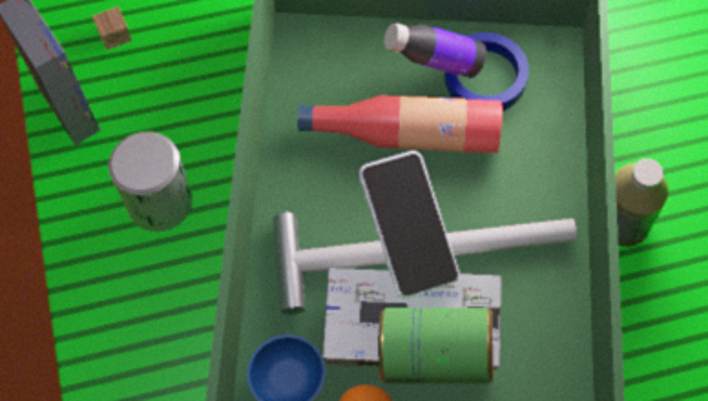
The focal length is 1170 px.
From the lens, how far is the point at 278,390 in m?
1.250

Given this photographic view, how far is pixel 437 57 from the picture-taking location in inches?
52.18

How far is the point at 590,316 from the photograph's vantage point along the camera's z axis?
128.0 centimetres

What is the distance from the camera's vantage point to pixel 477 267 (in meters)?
1.306

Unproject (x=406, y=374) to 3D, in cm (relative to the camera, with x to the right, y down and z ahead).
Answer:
(5.1, 16.8, 113.9)

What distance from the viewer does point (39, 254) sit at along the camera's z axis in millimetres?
2213

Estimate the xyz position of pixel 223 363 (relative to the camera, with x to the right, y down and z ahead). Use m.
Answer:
(-0.128, 0.160, 1.170)

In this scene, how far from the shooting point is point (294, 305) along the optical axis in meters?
1.265

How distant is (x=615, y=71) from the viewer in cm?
140.8

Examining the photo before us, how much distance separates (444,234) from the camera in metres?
1.217

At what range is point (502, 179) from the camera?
1.349m

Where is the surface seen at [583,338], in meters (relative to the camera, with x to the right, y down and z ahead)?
(0.249, 0.150, 1.270)
